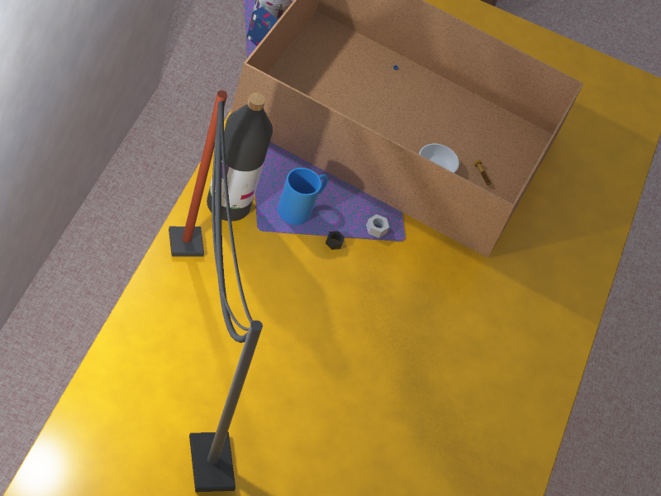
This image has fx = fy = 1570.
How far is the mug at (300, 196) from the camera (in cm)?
311.2
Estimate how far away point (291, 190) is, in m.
3.018
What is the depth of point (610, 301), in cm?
410.8
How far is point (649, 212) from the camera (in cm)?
432.7
